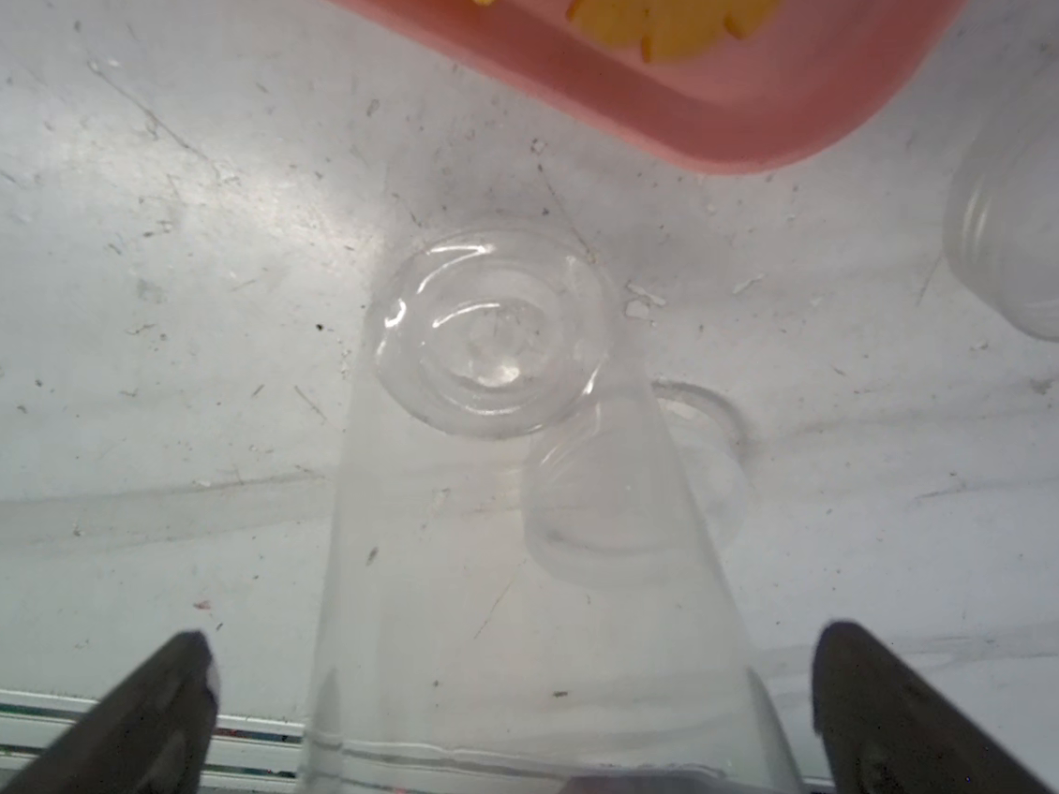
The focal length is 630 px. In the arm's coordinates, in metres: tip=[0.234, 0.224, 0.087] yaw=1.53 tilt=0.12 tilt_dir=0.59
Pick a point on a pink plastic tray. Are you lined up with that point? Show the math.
Pink plastic tray: at (693, 134)
Where the gripper would land: (493, 345)
Error right in the picture ≈ 0.038 m
Error up in the picture ≈ 0.055 m
Picture right, in the arm's axes = (cos(yaw), sin(yaw)) = (cos(1.53), sin(1.53)) = (0.041, 0.999)
Picture up, in the arm's axes = (-sin(yaw), cos(yaw)) = (-0.999, 0.041)
Move = error right × picture right + error up × picture up = 0.038 × (0.041, 0.999) + 0.055 × (-0.999, 0.041) = (-0.053, 0.040) m
Target = tip + move = (0.234, 0.224) + (-0.053, 0.040) = (0.181, 0.264) m
Distance to move = √((-0.053)² + 0.040²) = 0.066 m
Lined up (within 0.02 m)? 0.066 ≥ 0.02, so no
